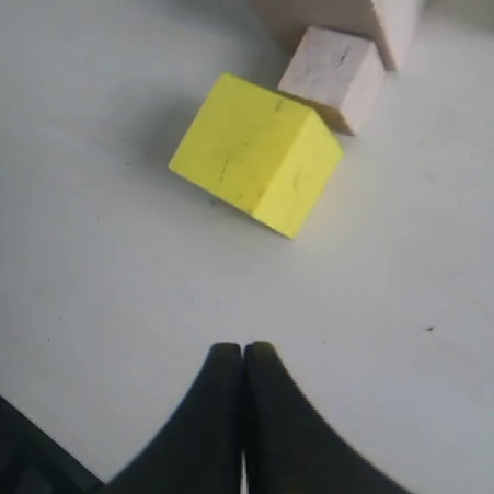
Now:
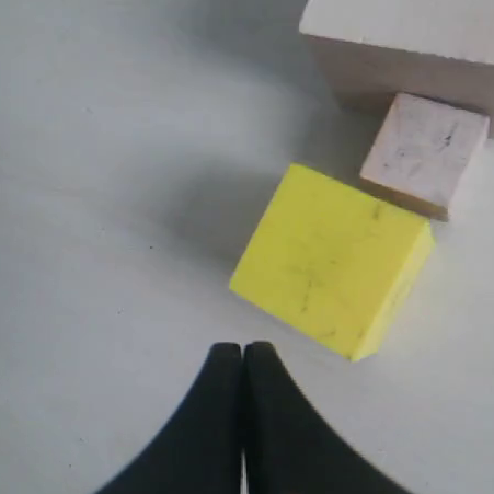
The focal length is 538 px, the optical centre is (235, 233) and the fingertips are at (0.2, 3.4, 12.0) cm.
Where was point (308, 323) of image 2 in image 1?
[223, 189]
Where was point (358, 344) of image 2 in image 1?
[258, 202]
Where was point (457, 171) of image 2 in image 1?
[347, 81]
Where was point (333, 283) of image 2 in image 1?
[244, 158]
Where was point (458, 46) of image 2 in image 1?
out of view
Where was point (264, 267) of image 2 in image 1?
[195, 150]
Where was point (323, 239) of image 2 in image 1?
[239, 127]
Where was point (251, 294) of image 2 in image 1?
[184, 170]
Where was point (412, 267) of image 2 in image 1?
[311, 158]
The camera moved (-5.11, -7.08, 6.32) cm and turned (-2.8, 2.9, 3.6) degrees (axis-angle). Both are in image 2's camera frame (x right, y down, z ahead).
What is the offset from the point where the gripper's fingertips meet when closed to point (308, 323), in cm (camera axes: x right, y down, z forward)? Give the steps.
In image 1: (223, 189)
Lens distortion: small
With the camera's turn undone = (223, 189) rotated by (2.8, -2.9, -3.6) degrees = (192, 164)
Parallax in y = 164 - 323 = -159 px
Pixels from centre = 164 - 233 = -69 px
Depth = (focal length · move down - pixels from centre · move ahead) / parallax = (538 · (-7.08) - (-69) · 6.32) / (-159) = (-3809.04 - (-436.08)) / (-159) = -3372.96 / (-159) = 21.2 cm
Right of the camera = (x - centre x) · depth / focal length = (308 - 235) · 21.2 / 538 = 2.9 cm
Down from the camera = (y - centre y) · depth / focal length = (323 - 233) · 21.2 / 538 = 3.5 cm
Offset = (right, down, depth) - fingertips = (2.9, 3.5, 21.2) - (0.2, 3.4, 12.0) = (2.7, 0.1, 9.2) cm
Is that point where the fingertips would close? no
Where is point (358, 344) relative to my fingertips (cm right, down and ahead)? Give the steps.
In image 1: (258, 202)
Lens distortion: small
With the camera's turn undone = (258, 202) rotated by (2.8, -2.9, -3.6) degrees = (228, 175)
Parallax in y = 175 - 344 = -169 px
Pixels from centre = 175 - 233 = -58 px
Depth = (focal length · move down - pixels from centre · move ahead) / parallax = (538 · (-7.08) - (-58) · 6.32) / (-169) = (-3809.04 - (-366.56)) / (-169) = -3442.48 / (-169) = 20.4 cm
Right of the camera = (x - centre x) · depth / focal length = (358 - 235) · 20.4 / 538 = 4.7 cm
Down from the camera = (y - centre y) · depth / focal length = (344 - 233) · 20.4 / 538 = 4.2 cm
Offset = (right, down, depth) - fingertips = (4.7, 4.2, 20.4) - (0.2, 3.4, 12.0) = (4.5, 0.8, 8.4) cm
Is that point where the fingertips would close? no
